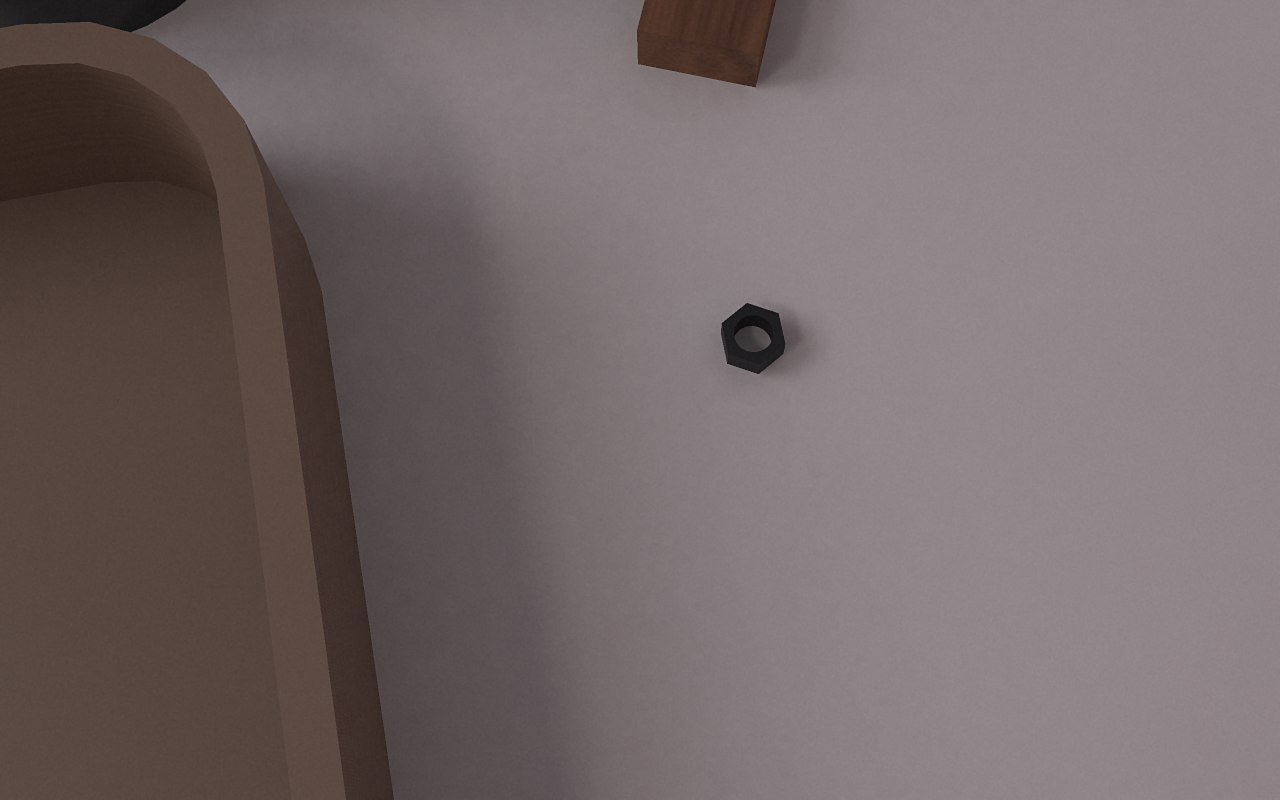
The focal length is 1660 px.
need width of the nut
Answer in m. Format: JSON
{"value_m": 0.010}
